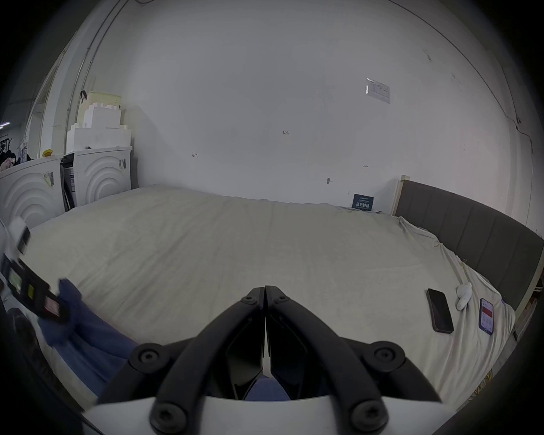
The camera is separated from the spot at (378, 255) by 0.501 m.
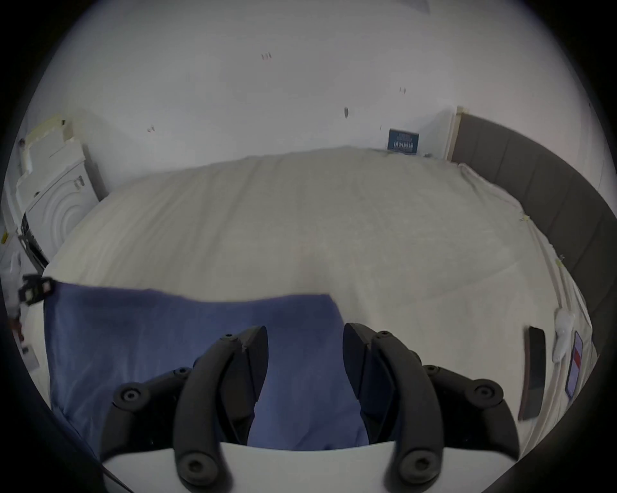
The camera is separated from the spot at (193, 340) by 0.172 m.
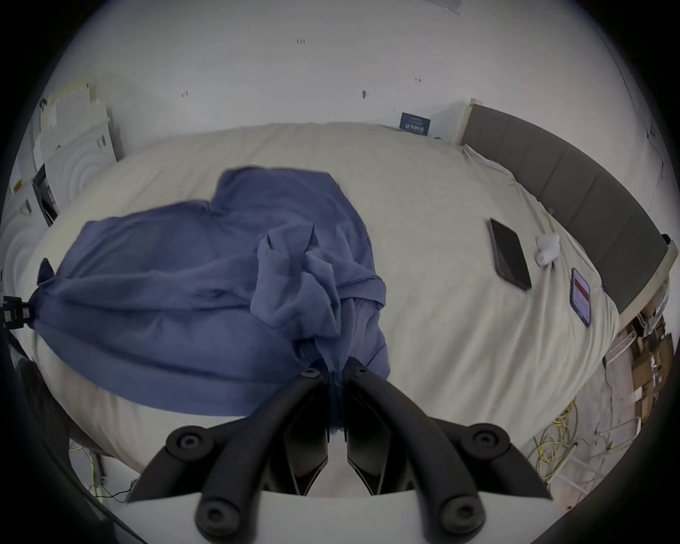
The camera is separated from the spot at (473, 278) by 0.227 m.
